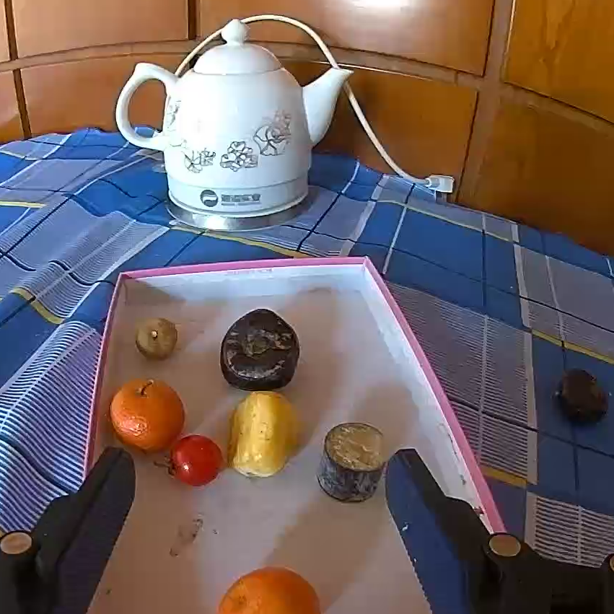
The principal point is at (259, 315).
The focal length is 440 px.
> quick one: x, y, z of the white electric kettle from the camera in meters? axes x forward, y left, z up.
[0.357, 0.022, 0.176]
